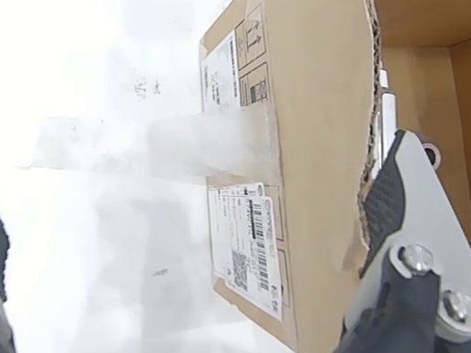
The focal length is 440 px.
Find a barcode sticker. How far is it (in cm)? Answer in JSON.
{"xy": [241, 220], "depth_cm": 30.7}
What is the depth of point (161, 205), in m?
0.392
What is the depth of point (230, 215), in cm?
33.3
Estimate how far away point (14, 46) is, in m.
0.382
